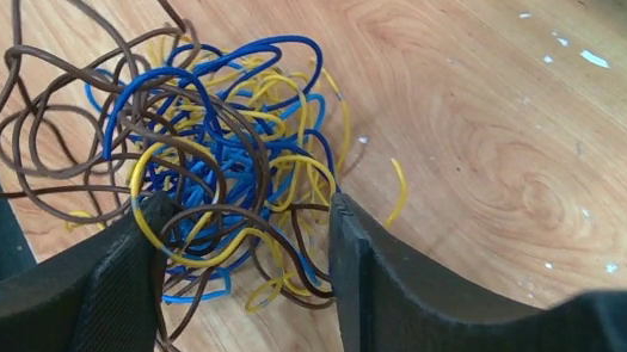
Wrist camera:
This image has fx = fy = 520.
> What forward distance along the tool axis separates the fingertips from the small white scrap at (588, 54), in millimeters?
47 millimeters
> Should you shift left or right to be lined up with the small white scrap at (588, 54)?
Right
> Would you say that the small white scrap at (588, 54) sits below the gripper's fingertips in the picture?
No
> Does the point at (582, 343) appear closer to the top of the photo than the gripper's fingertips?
No
